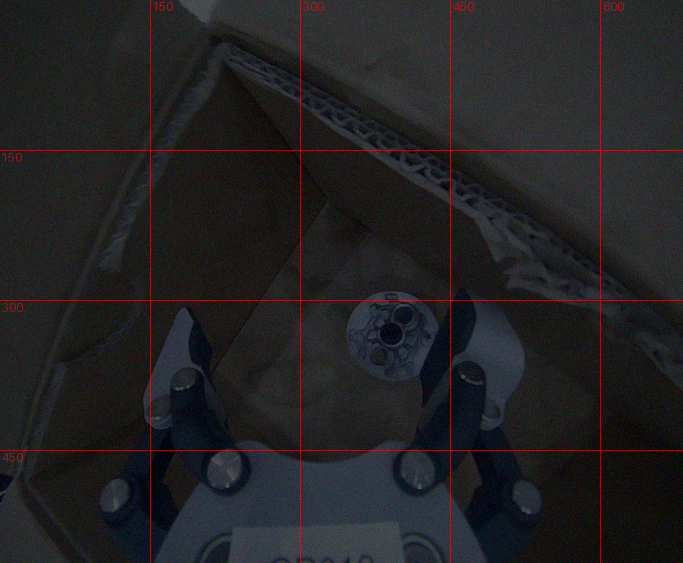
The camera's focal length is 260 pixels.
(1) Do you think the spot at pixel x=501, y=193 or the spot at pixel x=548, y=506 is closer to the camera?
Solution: The spot at pixel x=501, y=193
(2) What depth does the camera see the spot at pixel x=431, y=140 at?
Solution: About 2.5 in
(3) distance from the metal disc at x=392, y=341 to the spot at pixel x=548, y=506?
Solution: About 7.0 in
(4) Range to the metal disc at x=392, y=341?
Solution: About 7.0 in
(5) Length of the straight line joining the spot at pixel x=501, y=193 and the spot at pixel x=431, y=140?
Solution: About 0.9 in
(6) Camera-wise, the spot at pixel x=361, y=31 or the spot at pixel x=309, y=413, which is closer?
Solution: The spot at pixel x=361, y=31
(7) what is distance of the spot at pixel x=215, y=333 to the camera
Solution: About 8.3 in
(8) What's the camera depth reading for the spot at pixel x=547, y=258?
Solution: About 2.5 in
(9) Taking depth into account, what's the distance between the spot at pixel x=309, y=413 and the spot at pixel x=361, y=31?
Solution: About 10.0 in
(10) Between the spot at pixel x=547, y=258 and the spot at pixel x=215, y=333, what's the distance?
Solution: About 8.6 in
